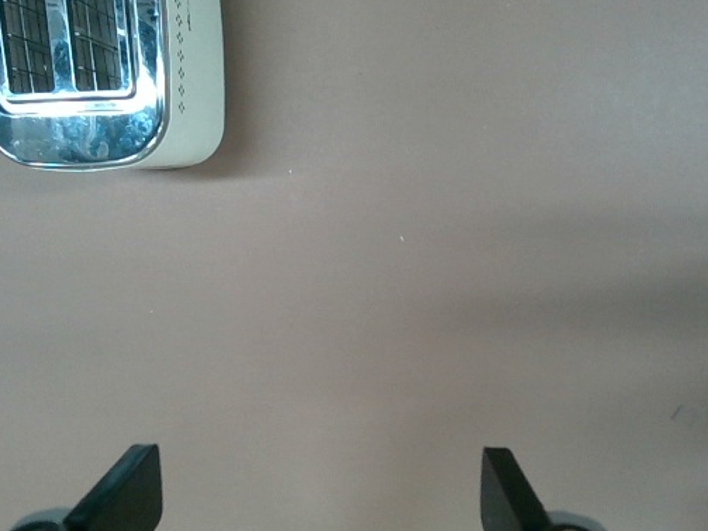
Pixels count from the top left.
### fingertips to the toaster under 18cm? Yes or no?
No

